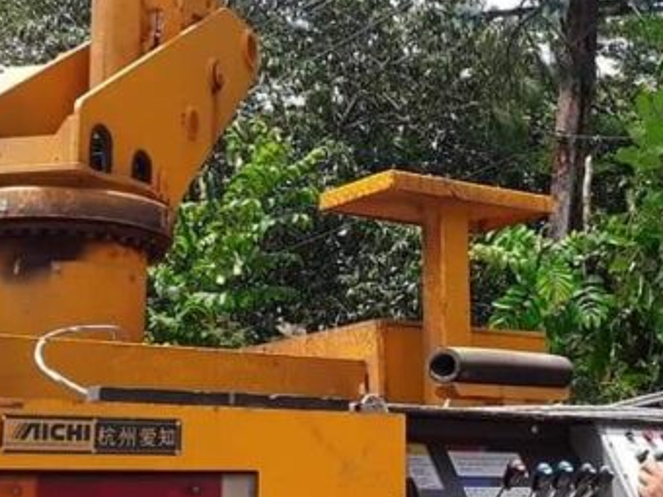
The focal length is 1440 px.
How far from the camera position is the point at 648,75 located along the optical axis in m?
23.3

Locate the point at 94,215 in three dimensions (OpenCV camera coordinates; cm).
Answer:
(-65, -9, 404)

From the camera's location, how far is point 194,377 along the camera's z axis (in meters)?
3.81

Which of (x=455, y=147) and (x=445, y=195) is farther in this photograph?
(x=455, y=147)

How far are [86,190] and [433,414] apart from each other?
152cm

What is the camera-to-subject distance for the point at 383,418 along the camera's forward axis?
264 centimetres

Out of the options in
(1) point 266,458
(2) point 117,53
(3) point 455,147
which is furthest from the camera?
(3) point 455,147

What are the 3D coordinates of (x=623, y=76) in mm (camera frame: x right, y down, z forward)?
(4778, -2820, 23199)

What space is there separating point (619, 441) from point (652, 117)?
5.77m

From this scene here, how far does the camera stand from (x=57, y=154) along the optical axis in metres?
4.06

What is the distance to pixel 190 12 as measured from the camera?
15.6ft

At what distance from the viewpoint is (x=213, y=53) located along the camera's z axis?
15.3 feet

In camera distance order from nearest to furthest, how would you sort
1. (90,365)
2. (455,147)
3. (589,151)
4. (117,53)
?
1. (90,365)
2. (117,53)
3. (589,151)
4. (455,147)

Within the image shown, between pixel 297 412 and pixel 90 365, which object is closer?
pixel 297 412

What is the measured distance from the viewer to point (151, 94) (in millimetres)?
4363

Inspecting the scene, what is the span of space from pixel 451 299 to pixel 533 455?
0.99m

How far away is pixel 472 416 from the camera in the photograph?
3062 millimetres

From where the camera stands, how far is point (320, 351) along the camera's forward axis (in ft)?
14.5

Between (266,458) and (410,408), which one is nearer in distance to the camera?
(266,458)

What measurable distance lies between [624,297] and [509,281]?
210 centimetres

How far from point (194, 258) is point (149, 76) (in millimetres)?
9392

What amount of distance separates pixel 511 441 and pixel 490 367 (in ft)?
1.18

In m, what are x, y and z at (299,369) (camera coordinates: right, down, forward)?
(-0.09, 0.34, 4.10)
